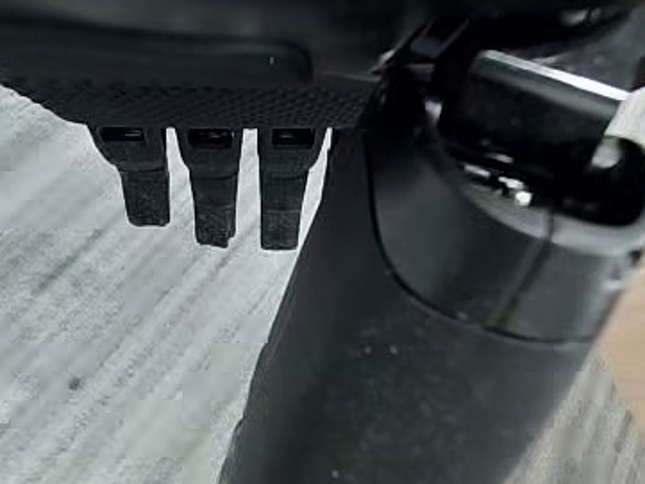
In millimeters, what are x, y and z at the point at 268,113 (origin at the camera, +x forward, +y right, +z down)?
(83, -8, -20)

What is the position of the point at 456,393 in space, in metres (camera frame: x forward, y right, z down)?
(0.063, 0.015, 0.017)

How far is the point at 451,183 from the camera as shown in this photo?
54mm

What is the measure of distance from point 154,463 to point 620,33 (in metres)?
0.630

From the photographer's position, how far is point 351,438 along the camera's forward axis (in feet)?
0.224

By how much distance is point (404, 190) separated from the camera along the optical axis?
0.057 metres

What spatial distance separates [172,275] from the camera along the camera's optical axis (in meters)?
0.638

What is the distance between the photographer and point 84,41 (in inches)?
2.05

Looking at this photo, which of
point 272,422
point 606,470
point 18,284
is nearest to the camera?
point 272,422

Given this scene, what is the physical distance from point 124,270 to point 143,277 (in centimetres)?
2.4

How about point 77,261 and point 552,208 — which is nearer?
point 552,208

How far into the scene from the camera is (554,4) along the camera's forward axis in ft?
0.173

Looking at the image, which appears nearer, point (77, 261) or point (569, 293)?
point (569, 293)

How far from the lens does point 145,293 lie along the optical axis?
617 mm

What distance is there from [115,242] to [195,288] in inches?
4.34

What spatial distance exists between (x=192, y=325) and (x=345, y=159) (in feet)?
1.991

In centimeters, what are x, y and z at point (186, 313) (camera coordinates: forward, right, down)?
(63.8, -16.2, 8.5)

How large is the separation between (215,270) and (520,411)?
0.622 m

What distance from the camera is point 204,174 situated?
14.2cm

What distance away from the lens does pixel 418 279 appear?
0.058 meters

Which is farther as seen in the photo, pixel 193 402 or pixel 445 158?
pixel 193 402

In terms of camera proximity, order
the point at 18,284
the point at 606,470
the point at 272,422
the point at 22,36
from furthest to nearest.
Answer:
the point at 606,470, the point at 18,284, the point at 272,422, the point at 22,36
